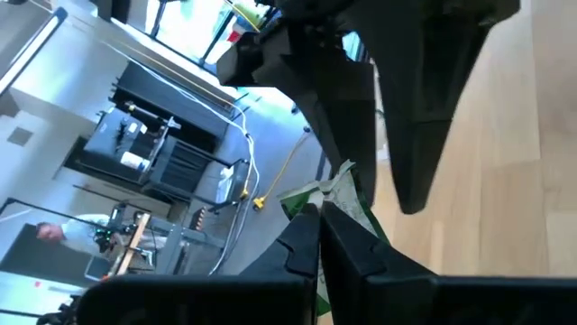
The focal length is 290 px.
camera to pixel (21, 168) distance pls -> 3.534 metres.
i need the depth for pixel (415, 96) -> 0.100 metres.
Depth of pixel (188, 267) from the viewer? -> 2.953 metres.
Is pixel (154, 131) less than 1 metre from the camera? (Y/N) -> N.
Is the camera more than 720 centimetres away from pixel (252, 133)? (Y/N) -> N.
